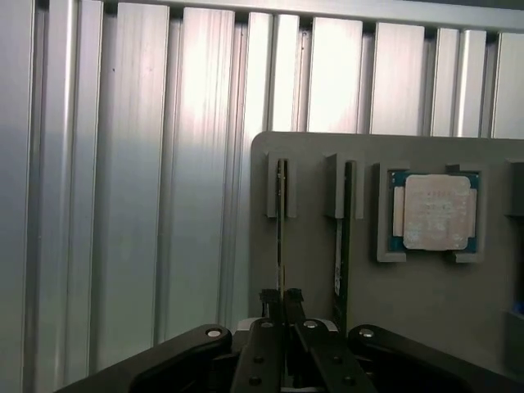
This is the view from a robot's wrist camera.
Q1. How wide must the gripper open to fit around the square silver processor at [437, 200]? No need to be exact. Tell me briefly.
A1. 4 centimeters

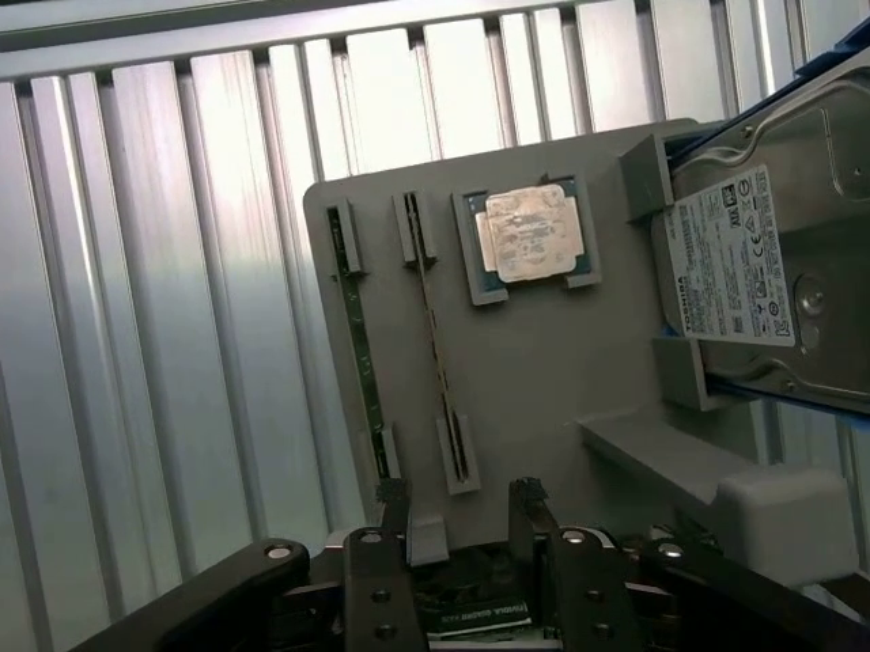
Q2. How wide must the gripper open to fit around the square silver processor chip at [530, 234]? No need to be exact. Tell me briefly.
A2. 5 centimeters

